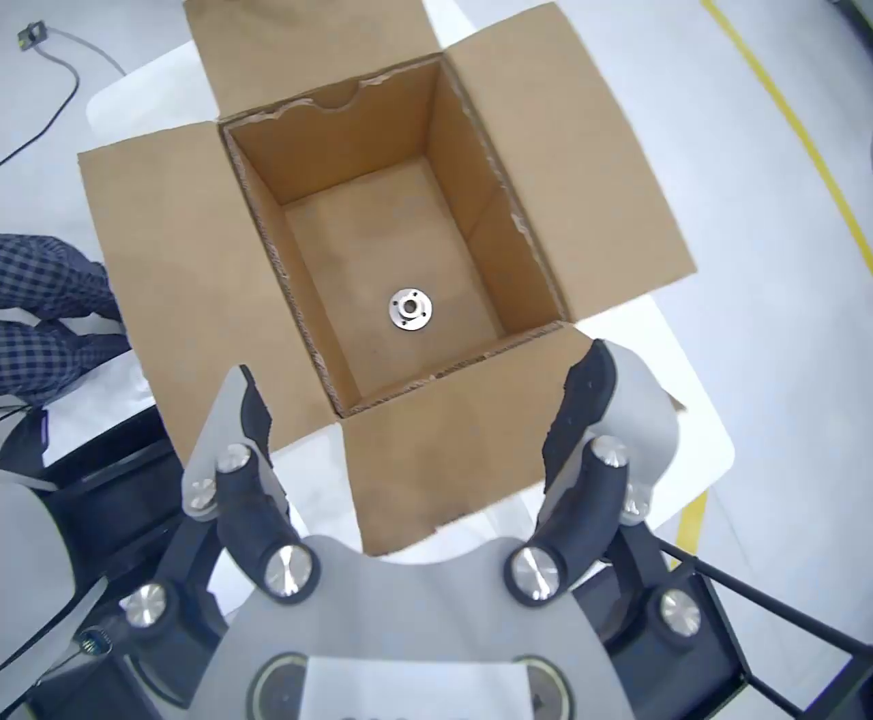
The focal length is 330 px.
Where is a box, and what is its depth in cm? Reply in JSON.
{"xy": [477, 224], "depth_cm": 40.4}
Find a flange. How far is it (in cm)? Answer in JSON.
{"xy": [410, 307], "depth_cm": 43.8}
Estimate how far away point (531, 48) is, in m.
0.297
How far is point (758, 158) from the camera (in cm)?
134.3
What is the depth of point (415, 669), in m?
0.045
